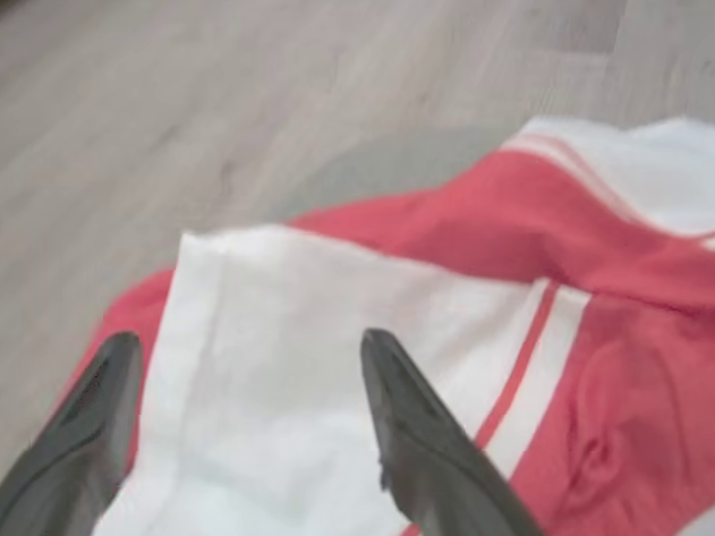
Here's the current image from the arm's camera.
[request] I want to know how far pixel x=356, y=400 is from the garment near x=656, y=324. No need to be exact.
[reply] ~88 mm
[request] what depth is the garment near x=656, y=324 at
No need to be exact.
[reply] ~175 mm
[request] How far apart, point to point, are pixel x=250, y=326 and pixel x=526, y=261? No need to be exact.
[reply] ~93 mm
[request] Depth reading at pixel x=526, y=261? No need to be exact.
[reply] ~195 mm
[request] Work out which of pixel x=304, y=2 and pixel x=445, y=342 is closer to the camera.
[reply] Pixel x=445, y=342
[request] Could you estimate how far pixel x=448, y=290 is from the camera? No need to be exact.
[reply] ~197 mm
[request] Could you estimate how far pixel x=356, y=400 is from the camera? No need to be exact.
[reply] ~177 mm
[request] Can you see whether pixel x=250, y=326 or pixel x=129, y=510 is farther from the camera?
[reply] Pixel x=250, y=326
